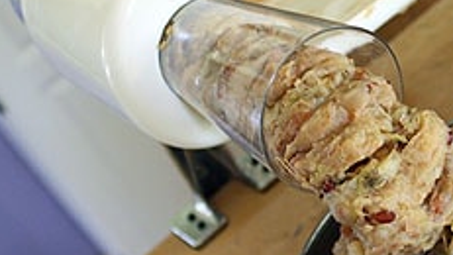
the clear plastic tube depth from viewpoint:
81 cm.
point [201, 20] depth from viewpoint:
88 cm.
point [299, 136] depth from viewpoint:
74 cm.
point [185, 20] depth from viewpoint:
89 cm.
